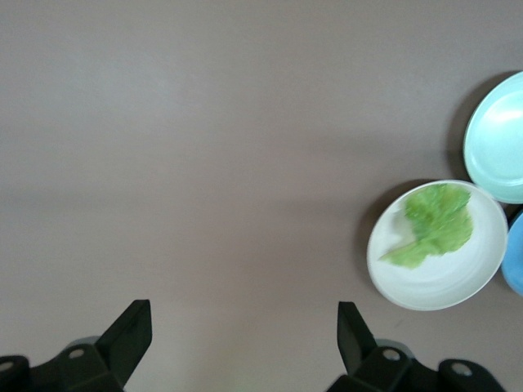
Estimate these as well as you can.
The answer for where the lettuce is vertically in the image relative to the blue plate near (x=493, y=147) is down.
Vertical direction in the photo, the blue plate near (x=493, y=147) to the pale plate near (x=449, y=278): down.
